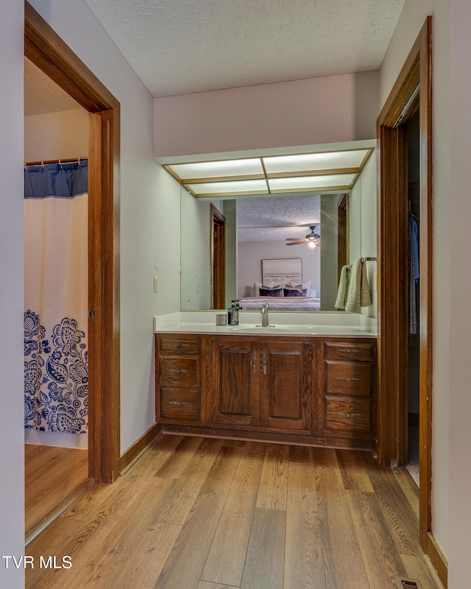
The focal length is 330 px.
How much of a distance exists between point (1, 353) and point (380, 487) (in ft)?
6.41

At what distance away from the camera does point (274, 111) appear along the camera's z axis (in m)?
2.32

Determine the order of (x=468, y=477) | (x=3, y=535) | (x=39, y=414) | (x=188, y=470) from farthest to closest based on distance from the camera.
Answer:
(x=39, y=414) > (x=188, y=470) > (x=468, y=477) > (x=3, y=535)

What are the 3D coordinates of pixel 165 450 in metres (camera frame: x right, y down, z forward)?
(-0.49, 1.09, 2.28)

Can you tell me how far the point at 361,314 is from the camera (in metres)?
2.70

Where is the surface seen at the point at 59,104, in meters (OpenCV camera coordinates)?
(-1.24, -1.33, 2.31)

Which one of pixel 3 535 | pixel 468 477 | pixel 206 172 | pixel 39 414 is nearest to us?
pixel 3 535

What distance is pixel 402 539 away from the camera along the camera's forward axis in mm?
1440

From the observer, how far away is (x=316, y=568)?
129cm

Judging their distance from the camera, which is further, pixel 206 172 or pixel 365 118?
pixel 206 172

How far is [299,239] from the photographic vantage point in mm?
2838

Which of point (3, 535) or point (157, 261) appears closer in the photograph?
point (3, 535)

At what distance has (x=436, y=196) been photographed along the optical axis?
4.33 feet

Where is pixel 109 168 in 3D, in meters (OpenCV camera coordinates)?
(-0.74, -0.74, 1.92)

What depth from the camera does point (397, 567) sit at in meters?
1.29

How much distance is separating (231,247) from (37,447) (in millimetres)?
2157

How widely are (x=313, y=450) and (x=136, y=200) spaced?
211 centimetres

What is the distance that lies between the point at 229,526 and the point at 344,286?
1.89 meters

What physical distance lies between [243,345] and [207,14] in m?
1.98

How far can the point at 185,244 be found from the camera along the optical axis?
309 centimetres

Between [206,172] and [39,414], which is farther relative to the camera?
[206,172]

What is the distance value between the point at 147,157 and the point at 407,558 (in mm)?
2703

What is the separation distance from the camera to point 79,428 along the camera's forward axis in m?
2.34
